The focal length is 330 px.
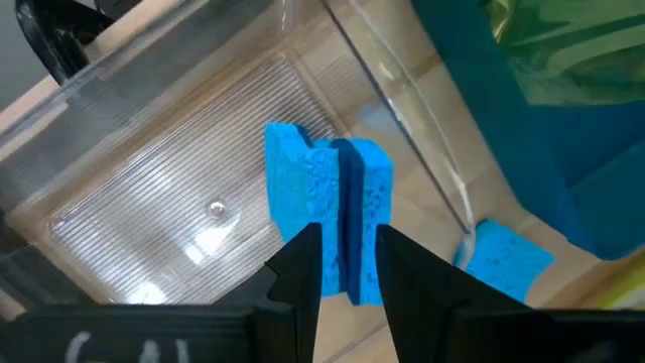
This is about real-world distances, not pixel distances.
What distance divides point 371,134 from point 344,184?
0.104m

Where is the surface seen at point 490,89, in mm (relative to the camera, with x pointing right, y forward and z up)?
(100, 195, 57)

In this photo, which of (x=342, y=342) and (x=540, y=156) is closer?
(x=540, y=156)

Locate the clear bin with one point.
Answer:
[151, 218]

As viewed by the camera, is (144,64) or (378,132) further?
(378,132)

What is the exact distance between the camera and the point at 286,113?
22.3 cm

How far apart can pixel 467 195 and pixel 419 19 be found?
13.3cm

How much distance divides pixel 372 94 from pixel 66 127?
195 mm

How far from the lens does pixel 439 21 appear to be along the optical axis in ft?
0.654

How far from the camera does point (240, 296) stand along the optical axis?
0.061m

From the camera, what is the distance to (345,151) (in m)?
0.143

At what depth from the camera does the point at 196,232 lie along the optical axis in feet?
0.769

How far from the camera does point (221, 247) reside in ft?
0.784

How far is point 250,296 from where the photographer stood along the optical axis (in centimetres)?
6.0

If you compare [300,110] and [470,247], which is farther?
[470,247]

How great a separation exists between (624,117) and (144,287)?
389 millimetres

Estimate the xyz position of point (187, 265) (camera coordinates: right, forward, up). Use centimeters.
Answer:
(-10.0, 23.9, -6.0)

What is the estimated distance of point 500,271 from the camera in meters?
0.251
